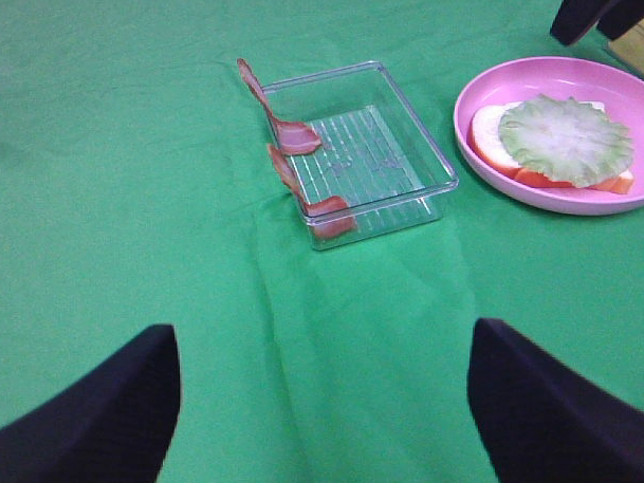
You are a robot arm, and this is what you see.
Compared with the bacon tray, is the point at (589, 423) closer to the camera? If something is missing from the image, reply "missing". Yes.
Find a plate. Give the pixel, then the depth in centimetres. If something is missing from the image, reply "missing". (482, 91), 54 centimeters
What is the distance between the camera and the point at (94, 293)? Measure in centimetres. 43
